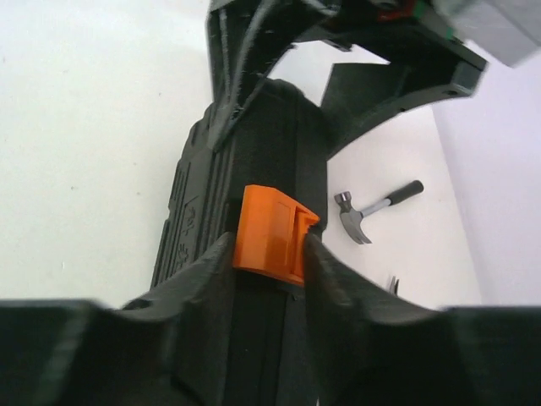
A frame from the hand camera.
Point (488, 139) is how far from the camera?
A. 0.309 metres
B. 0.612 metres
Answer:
B.
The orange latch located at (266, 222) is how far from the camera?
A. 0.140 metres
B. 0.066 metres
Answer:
A.
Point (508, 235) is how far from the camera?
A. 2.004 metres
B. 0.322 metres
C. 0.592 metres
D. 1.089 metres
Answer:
C.
